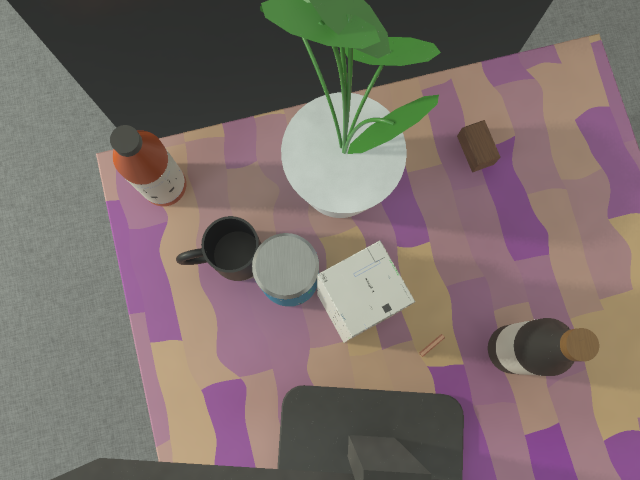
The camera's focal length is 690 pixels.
What's the camera depth reading for the mug at pixel (226, 248), in inches?
around 34.1 in
Using depth, how far is the mug at pixel (226, 248) from the can at pixel (286, 269), in inches?
around 5.5 in
What is the depth value of the block at pixel (478, 146), in inches?
around 33.8 in
What's the camera depth reading for pixel (438, 360), in inches?
around 33.4 in
